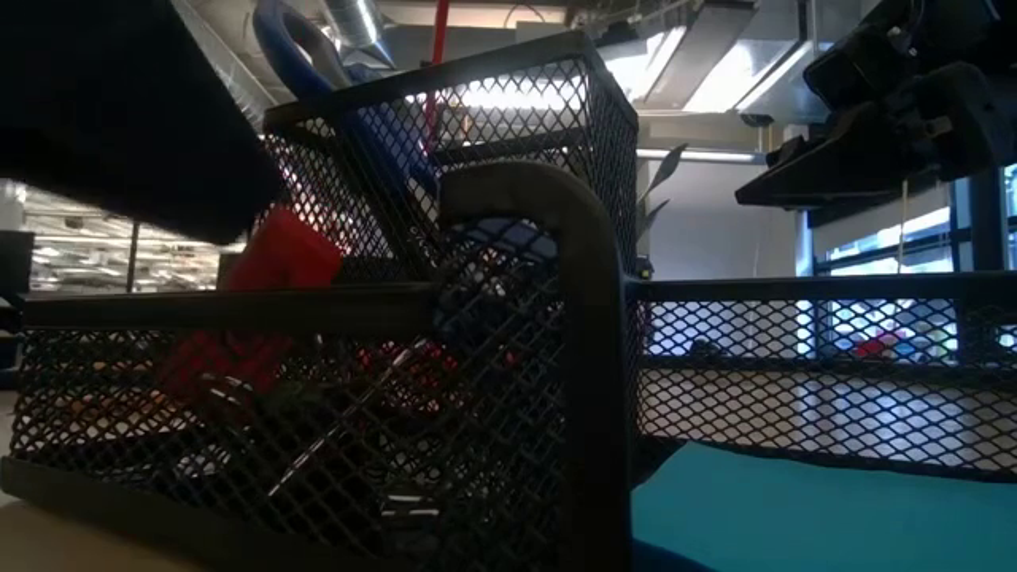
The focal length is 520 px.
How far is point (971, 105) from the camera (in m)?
0.285
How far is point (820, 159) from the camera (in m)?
0.346
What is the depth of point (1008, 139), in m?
0.374
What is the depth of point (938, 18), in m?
0.368
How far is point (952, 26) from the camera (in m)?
0.364
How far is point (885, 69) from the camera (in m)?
0.348
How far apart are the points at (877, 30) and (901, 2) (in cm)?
7.1
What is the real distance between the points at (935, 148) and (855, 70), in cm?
7.9
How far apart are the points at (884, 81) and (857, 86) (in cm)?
1.7
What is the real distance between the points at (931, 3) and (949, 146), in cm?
13.6
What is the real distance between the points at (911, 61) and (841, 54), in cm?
4.2
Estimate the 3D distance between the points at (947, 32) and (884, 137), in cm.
12.1
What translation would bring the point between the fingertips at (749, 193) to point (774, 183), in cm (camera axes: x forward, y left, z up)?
-2.2, -0.7, 0.3
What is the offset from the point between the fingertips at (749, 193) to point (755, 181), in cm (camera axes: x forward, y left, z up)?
1.8, -1.3, 1.2
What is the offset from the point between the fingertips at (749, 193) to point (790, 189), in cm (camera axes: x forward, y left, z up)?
-2.4, -1.7, -0.2
